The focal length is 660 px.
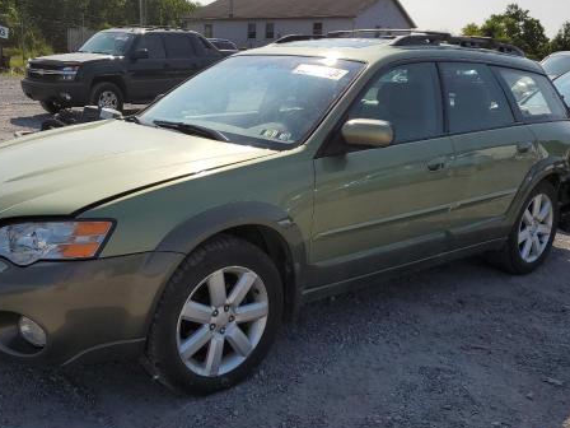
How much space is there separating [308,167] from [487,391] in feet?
4.83

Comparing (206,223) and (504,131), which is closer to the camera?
(206,223)

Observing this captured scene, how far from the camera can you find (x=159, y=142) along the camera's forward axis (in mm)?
3585

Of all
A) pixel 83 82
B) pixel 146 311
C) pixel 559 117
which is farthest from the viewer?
pixel 83 82

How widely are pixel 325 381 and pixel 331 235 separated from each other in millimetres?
770

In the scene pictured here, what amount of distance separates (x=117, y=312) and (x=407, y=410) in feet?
4.84

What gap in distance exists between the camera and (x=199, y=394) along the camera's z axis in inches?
123

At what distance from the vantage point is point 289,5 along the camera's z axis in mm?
54906

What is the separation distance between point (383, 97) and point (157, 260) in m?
1.85

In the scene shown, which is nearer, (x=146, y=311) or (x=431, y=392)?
(x=146, y=311)

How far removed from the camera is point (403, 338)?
400cm

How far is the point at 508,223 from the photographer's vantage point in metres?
4.92

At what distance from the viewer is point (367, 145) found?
11.8ft

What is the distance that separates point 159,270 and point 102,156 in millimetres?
865

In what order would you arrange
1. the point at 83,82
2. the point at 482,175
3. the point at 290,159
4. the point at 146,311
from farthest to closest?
1. the point at 83,82
2. the point at 482,175
3. the point at 290,159
4. the point at 146,311

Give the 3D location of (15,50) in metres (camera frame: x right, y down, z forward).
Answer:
(-13.22, -8.04, 32.01)

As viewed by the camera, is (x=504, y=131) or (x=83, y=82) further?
(x=83, y=82)

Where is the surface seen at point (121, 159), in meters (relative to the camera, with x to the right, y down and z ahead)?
(-0.81, -0.27, 3.26)

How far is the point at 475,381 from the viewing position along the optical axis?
355 cm

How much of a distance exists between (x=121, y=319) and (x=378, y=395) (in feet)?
4.50

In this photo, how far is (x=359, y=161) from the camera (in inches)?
145

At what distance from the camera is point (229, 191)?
3.11m

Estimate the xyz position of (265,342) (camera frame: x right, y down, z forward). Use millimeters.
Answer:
(-100, 647, 3352)
